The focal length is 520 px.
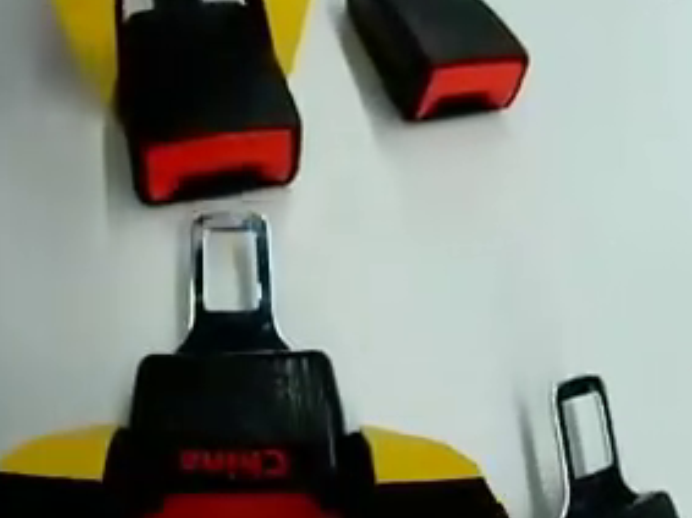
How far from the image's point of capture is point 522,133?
0.20 m

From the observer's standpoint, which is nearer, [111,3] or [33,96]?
[111,3]

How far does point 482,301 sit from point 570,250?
0.05m

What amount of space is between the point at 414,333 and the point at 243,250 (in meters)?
0.06

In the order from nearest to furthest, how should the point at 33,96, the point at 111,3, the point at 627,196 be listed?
the point at 111,3 → the point at 33,96 → the point at 627,196

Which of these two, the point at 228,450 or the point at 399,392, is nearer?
the point at 228,450

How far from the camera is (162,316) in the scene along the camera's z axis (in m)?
0.14

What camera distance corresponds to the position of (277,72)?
156 mm

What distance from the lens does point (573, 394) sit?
0.476 ft

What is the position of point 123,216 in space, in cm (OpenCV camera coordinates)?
(-7.0, -1.3, 15.3)

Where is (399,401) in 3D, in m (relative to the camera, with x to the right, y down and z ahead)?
(0.017, 0.041, 0.147)

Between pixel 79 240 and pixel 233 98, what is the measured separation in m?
0.07

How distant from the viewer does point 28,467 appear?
7.8 centimetres

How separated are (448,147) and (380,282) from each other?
6.3 centimetres

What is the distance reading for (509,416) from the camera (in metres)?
0.15

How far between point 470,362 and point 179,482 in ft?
0.31

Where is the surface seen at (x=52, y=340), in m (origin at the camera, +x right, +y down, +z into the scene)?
(-0.082, 0.026, 0.131)

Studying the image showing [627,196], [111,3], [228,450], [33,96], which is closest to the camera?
[228,450]

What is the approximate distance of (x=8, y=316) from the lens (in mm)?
130

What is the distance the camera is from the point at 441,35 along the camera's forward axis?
176 mm

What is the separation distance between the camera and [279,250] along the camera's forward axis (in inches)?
6.29

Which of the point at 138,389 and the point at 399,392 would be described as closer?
the point at 138,389

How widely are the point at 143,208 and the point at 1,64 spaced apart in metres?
0.10
